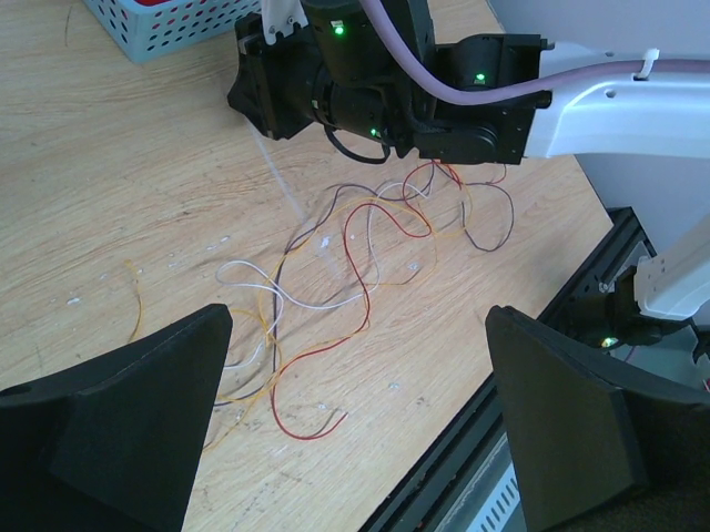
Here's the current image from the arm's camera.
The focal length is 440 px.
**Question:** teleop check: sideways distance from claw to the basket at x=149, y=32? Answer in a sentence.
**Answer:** The side-to-side move that centers the gripper on the basket is 17.0 cm left.

